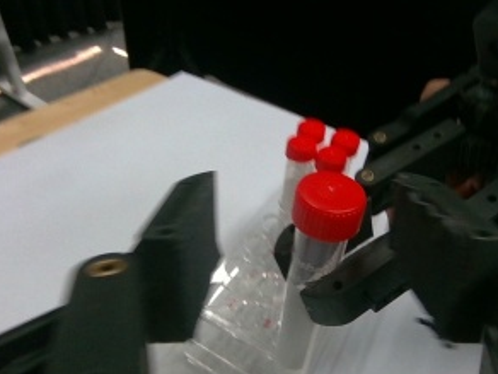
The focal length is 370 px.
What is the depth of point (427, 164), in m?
0.164
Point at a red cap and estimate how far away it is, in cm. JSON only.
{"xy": [330, 200], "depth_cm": 13.2}
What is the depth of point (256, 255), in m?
0.336
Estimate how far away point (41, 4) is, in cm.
198.1
